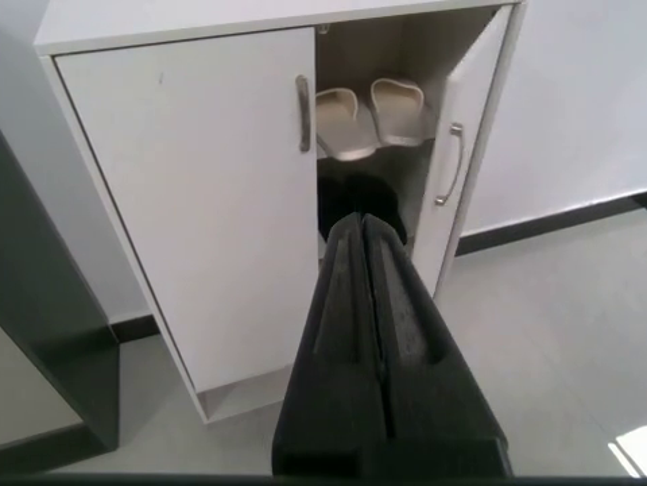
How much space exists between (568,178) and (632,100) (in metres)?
0.233

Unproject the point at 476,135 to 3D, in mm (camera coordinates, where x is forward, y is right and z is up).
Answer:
(613, 209, 147)

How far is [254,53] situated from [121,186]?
20.0 cm

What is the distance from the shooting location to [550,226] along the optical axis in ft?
4.295

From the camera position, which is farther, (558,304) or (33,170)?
(558,304)

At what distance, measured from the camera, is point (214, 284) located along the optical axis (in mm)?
635

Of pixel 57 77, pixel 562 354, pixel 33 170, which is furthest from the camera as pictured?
pixel 562 354

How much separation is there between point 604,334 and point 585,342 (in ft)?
0.198

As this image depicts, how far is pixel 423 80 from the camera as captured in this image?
0.736m

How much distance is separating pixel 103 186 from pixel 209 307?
0.255 m

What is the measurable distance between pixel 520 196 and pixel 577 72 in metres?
0.341

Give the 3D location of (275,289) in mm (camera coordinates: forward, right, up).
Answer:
(689, -75, -72)

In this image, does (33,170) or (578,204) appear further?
(578,204)

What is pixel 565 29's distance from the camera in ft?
2.878

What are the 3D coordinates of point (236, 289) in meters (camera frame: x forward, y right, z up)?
(0.658, -0.129, -0.069)

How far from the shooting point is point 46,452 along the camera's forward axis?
2.709ft

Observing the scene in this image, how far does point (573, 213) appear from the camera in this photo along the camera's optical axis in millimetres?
1315

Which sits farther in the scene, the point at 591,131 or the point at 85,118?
the point at 591,131

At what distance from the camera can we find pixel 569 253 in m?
1.249

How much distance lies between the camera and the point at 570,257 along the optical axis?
1237 millimetres

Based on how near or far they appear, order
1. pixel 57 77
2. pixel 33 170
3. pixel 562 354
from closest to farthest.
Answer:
pixel 57 77 → pixel 33 170 → pixel 562 354

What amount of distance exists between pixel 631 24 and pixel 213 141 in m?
0.936

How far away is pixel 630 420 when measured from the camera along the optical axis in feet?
3.121
